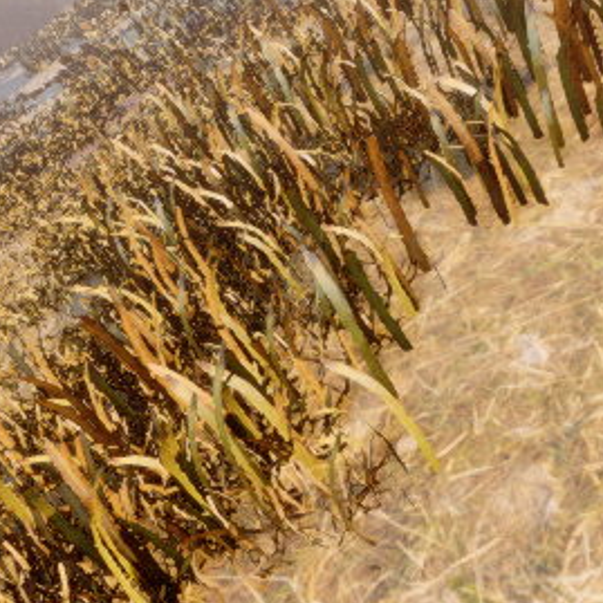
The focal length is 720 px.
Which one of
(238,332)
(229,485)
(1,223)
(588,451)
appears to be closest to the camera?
(588,451)

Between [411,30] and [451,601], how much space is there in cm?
889

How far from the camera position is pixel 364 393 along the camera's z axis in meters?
4.49

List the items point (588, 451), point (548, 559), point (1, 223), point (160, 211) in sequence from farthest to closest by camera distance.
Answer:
point (1, 223) > point (160, 211) > point (588, 451) > point (548, 559)

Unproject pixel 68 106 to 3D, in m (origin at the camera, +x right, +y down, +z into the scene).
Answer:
(-6.16, -5.09, 18.60)

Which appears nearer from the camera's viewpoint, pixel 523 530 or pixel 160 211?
pixel 523 530

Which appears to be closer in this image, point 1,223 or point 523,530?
point 523,530

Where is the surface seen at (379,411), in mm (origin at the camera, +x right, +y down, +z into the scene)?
(454, 659, 4284)

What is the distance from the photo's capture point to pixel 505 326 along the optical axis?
4.32 m

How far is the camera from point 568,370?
3.80 metres

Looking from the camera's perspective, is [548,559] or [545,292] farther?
[545,292]

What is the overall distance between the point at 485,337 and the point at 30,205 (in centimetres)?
1089

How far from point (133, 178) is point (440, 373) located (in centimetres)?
765

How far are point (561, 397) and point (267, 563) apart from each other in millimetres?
1744

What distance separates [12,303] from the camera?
10424mm

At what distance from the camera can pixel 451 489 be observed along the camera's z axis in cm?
356

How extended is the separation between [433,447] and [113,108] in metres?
15.1

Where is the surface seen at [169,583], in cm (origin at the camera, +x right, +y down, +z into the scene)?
(-73, 154, 383)

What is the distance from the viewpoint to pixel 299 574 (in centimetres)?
361

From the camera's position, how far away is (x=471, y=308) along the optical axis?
4.61 m

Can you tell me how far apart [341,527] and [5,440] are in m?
3.00

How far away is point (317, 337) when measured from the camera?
198 inches

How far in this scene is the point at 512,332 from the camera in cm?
425
